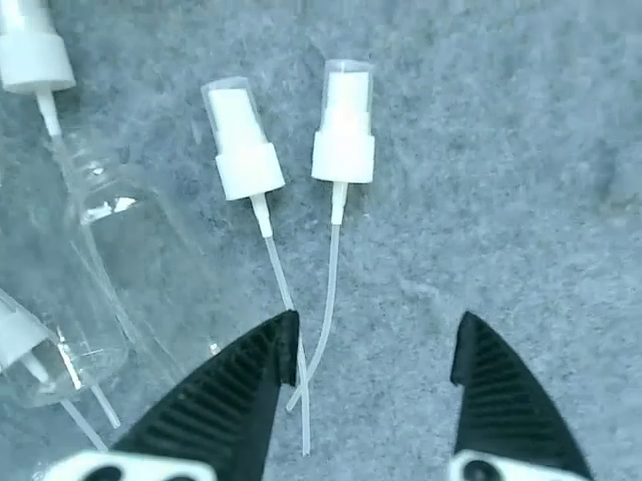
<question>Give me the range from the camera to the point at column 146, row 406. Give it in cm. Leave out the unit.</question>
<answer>21.3</answer>
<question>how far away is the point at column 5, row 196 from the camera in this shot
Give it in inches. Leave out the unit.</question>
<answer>7.4</answer>
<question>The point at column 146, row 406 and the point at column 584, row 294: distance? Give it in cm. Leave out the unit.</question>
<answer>20.2</answer>
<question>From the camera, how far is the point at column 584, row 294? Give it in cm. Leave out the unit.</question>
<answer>19.1</answer>
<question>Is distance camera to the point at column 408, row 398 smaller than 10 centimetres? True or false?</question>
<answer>false</answer>
